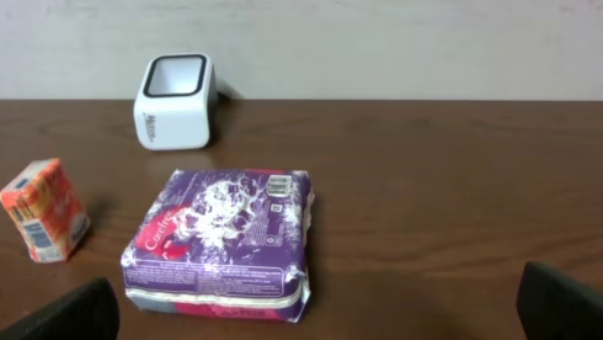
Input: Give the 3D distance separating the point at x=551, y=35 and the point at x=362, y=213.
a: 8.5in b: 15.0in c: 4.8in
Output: b
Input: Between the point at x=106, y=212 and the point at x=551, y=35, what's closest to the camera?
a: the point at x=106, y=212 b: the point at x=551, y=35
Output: a
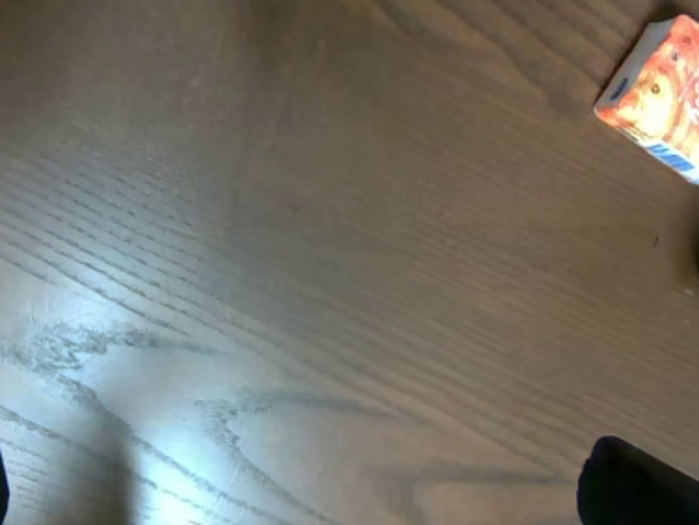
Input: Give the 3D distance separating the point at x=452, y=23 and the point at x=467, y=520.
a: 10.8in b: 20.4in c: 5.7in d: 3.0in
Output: a
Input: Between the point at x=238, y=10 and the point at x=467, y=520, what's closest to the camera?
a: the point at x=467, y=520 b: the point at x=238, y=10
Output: b
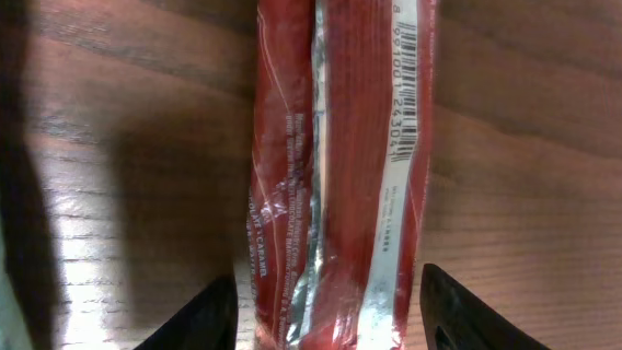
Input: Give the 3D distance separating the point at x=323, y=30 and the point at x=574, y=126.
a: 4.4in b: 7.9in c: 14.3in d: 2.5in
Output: a
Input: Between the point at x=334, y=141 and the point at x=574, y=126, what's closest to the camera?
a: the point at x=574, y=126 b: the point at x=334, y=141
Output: b
